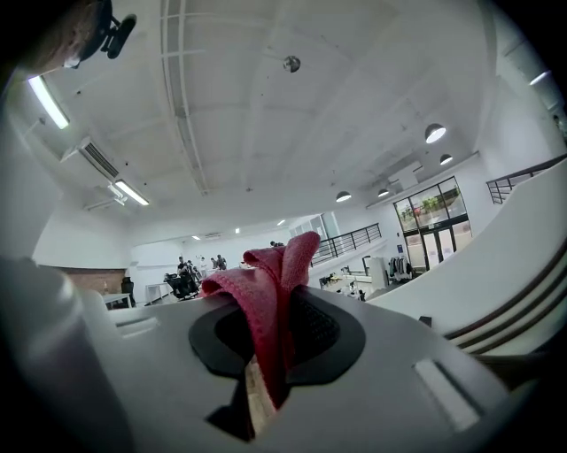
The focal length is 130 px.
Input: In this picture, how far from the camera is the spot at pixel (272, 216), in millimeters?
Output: 4556 mm.
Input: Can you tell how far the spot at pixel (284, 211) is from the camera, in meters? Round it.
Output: 4.70 m.
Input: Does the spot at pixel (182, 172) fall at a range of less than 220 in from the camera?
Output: Yes.
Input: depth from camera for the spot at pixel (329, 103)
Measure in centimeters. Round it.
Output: 204 cm.
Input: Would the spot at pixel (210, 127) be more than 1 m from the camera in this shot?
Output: Yes.
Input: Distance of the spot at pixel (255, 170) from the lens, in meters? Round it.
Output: 3.62 m.
